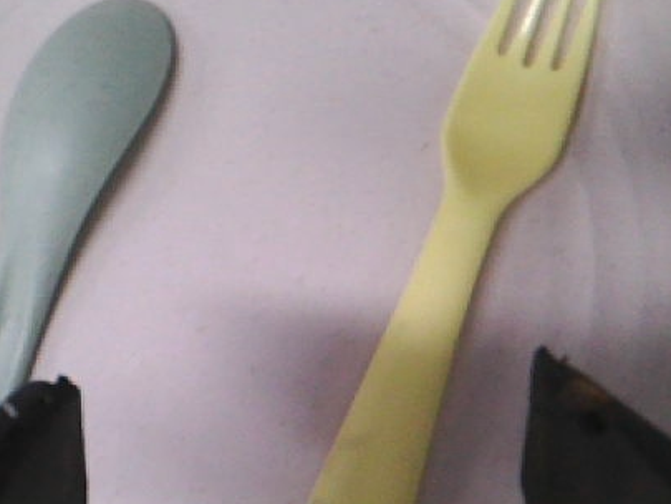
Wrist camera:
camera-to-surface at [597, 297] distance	17.8 cm
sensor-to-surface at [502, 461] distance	17.6 cm
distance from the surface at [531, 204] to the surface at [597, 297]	2.4 cm
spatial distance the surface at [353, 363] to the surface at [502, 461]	3.7 cm
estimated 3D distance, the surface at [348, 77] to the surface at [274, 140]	2.3 cm
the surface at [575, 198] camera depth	18.2 cm
